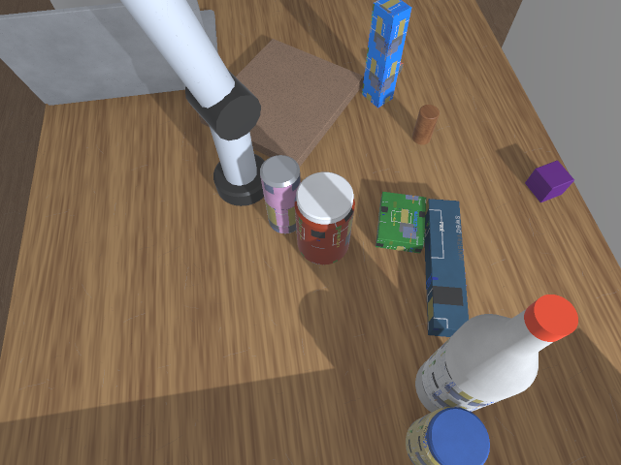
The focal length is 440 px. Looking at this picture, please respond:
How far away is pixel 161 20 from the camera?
407 mm

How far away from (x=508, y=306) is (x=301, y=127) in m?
0.43

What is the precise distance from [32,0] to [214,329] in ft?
7.97

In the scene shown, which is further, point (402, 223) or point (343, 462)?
point (402, 223)

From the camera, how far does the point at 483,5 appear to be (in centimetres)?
216.3

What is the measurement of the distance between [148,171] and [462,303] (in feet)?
1.77

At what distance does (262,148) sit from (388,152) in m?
0.22

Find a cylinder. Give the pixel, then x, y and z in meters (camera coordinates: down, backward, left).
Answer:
[425, 124], at (-0.178, -0.720, -0.189)

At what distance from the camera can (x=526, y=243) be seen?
26.42 inches

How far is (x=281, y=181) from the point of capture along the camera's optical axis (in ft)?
1.86

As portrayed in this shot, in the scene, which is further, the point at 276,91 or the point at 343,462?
the point at 276,91

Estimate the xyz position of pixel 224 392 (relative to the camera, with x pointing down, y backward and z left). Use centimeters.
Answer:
(20.9, -57.1, 11.2)

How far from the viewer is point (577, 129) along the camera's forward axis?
3.258 ft

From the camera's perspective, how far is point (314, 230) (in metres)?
0.56

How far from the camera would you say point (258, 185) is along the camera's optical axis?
0.69 meters

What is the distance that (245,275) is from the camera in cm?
65.0

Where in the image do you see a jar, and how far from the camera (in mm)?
(447, 439), 432 mm

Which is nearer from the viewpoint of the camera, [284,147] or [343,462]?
[343,462]

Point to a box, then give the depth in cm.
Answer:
[444, 268], 61.2 cm

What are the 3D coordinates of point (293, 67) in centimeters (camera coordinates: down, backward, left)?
(-31.3, -82.8, 3.2)
